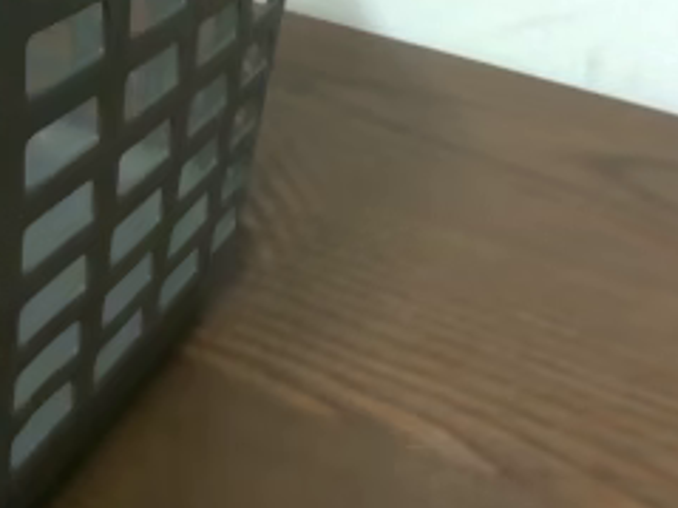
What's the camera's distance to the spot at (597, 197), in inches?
19.3
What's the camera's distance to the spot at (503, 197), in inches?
18.9
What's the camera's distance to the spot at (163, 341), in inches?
13.4
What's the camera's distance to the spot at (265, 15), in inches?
11.5
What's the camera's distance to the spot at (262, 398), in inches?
13.7
